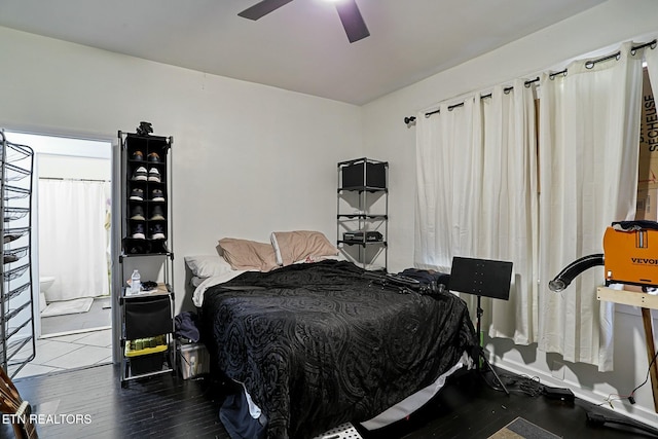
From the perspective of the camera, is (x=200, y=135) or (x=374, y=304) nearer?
(x=374, y=304)

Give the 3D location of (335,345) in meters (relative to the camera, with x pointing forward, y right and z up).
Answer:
(1.76, 0.03, -0.66)

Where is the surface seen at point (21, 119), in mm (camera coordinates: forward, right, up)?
(2686, -2436, 789)

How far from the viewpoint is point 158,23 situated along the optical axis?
2.51 m

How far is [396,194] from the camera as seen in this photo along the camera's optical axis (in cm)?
399

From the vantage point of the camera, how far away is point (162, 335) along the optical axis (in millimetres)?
2727

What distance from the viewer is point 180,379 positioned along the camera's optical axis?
2.70m

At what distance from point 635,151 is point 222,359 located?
297 cm

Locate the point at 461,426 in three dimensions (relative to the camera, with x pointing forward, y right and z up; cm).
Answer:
(210, 82, -128)

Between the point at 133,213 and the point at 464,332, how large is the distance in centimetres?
272

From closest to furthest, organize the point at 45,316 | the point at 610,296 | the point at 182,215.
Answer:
1. the point at 610,296
2. the point at 182,215
3. the point at 45,316

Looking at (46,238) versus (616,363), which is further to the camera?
(46,238)

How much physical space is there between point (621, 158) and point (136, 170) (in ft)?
11.5

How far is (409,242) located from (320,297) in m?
1.77

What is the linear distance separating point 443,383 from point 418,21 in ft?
8.46

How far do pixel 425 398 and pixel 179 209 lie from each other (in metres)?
2.65

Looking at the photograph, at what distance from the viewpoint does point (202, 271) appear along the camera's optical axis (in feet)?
9.90

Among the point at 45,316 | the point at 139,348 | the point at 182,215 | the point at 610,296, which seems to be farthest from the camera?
the point at 45,316

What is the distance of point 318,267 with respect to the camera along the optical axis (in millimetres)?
3270

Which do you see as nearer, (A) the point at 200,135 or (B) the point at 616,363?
(B) the point at 616,363

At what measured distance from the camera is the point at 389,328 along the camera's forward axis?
201 cm

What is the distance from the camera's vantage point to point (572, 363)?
8.17 ft

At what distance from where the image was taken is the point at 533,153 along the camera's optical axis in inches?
103
